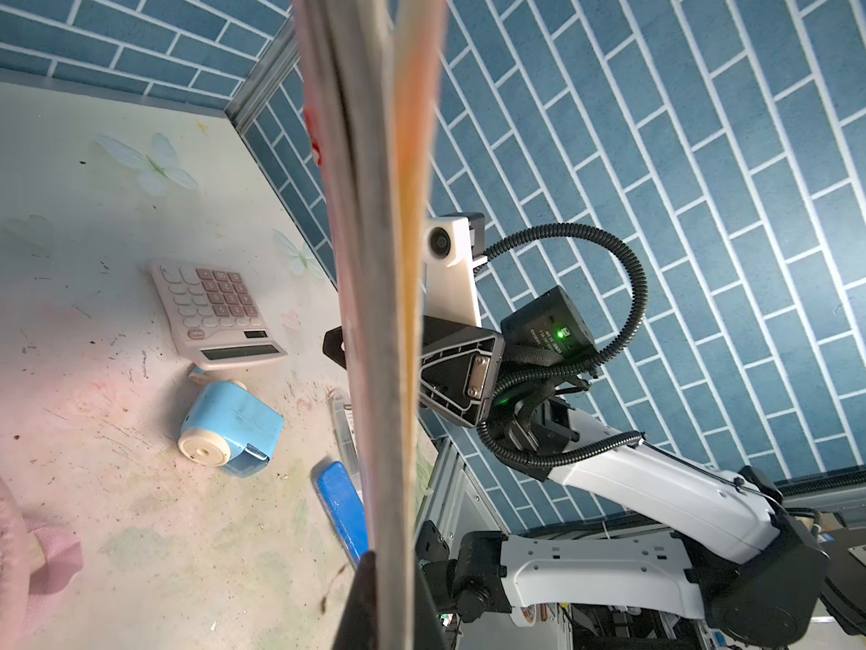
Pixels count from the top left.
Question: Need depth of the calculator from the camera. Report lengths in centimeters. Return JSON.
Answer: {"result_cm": 42.5}

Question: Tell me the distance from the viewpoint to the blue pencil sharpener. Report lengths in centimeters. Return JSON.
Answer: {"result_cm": 35.5}

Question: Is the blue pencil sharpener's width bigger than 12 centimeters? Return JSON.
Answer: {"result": false}

